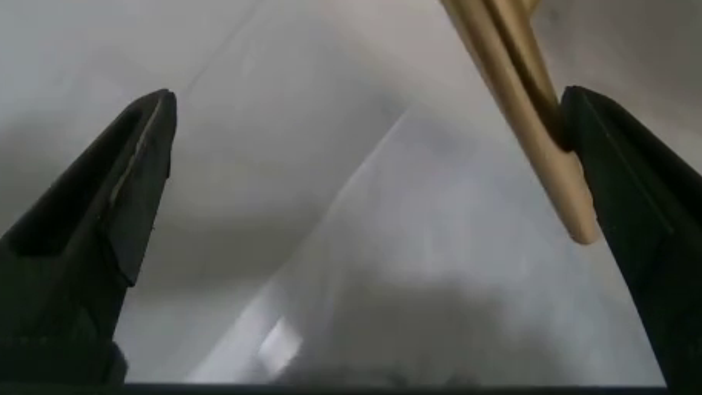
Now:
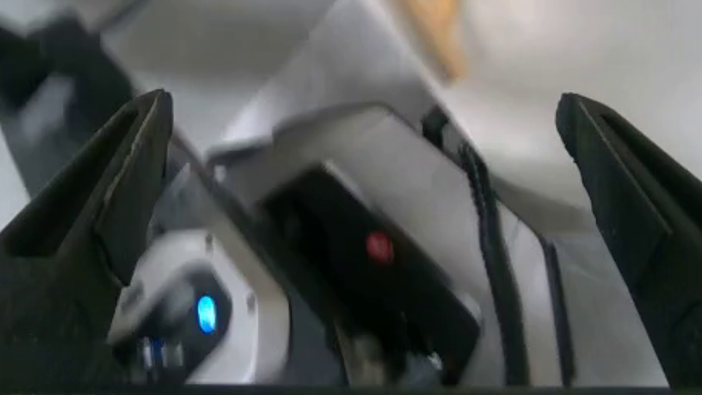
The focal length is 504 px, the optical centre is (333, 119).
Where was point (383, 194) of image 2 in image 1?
out of view
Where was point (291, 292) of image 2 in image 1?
out of view
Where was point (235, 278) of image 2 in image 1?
out of view
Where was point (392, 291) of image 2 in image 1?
out of view
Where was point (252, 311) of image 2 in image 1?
out of view
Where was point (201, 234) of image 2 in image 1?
out of view
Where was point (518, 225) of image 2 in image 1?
out of view
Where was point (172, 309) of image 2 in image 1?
out of view
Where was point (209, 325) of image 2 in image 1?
out of view
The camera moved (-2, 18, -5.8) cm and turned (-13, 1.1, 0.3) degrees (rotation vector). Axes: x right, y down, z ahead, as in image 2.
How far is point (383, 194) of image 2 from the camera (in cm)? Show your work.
In image 1: out of view, so can't triangulate
Depth by eye ≈ 72.6 cm
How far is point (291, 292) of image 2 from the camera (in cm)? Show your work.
In image 1: out of view, so can't triangulate
Depth by eye ≈ 53.7 cm
